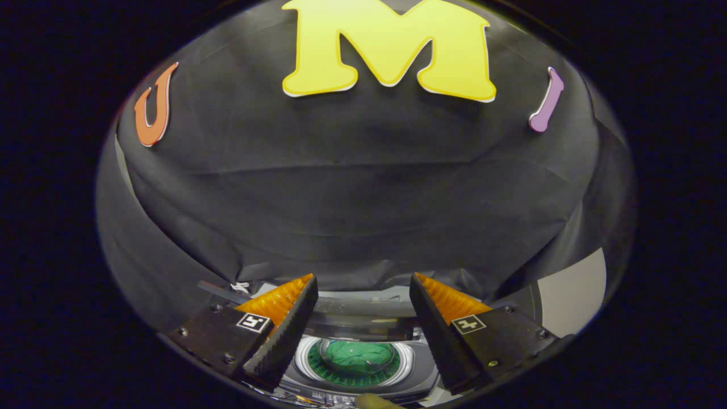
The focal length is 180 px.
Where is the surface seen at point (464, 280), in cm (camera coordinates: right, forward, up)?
(53.5, 83.4, -47.6)

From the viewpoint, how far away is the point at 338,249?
25.43 inches

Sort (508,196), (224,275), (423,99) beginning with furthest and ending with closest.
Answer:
(224,275) → (508,196) → (423,99)

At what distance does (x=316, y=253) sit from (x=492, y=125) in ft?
2.367

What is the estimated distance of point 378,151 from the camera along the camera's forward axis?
33.2cm

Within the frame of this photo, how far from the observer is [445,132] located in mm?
301

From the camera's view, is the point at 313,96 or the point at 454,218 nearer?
the point at 313,96

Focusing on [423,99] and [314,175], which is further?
[314,175]

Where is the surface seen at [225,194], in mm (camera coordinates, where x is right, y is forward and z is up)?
(-382, 374, 36)

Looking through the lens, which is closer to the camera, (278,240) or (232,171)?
(232,171)

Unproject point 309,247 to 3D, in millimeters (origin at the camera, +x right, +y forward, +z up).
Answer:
(-212, 622, -172)

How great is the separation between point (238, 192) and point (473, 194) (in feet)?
2.058

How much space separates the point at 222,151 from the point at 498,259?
3.748 ft

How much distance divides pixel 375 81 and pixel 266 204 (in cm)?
40.4

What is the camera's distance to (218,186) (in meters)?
0.349

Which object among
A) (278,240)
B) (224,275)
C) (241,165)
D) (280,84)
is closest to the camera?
(280,84)

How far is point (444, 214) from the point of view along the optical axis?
50.8cm

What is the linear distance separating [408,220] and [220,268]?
39.36 inches

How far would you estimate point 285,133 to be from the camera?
0.278m

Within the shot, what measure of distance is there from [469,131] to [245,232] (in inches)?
28.53

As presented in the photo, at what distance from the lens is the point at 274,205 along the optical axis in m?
0.430

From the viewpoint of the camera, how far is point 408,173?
14.97 inches

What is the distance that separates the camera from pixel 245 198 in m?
0.397
